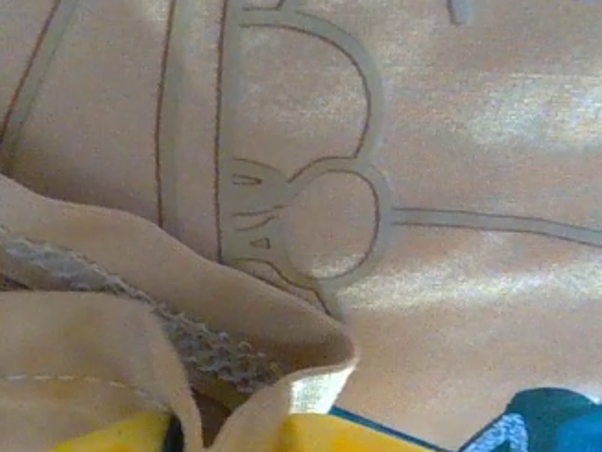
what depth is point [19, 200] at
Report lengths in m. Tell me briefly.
It's about 0.080 metres away.
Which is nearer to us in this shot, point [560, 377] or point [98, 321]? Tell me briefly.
The nearer one is point [98, 321].
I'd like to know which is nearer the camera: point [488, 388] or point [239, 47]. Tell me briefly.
The nearer one is point [239, 47].
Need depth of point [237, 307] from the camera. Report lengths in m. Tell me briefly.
I'd estimate 0.093 metres.
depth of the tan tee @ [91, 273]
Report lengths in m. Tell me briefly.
Looks like 0.087 metres.
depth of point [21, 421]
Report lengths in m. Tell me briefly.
Point [21, 421] sits about 0.093 metres away.
